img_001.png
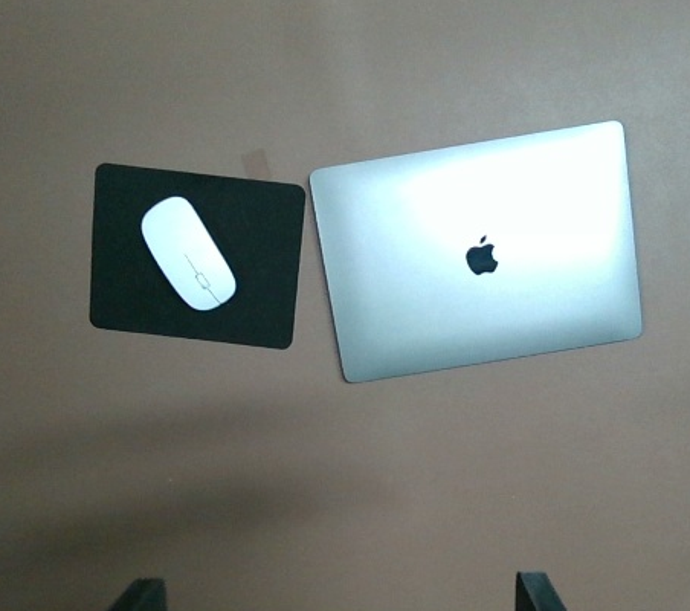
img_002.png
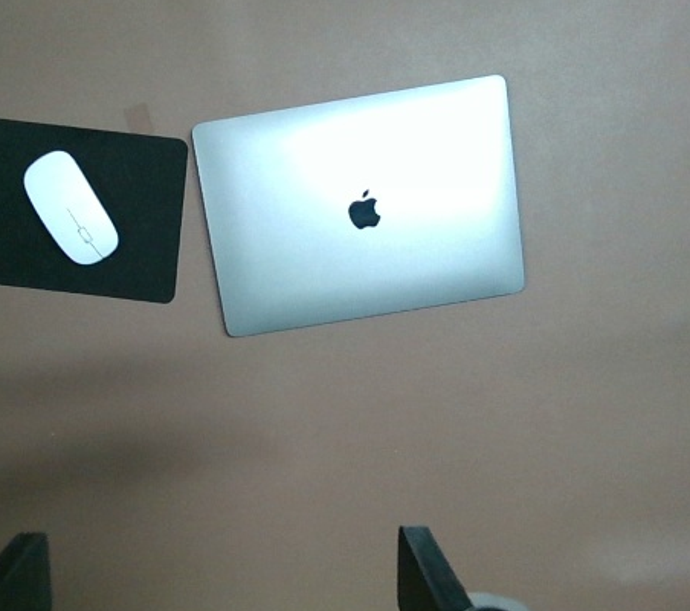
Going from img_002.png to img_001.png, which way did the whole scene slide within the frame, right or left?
Right
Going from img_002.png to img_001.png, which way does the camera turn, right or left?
Left
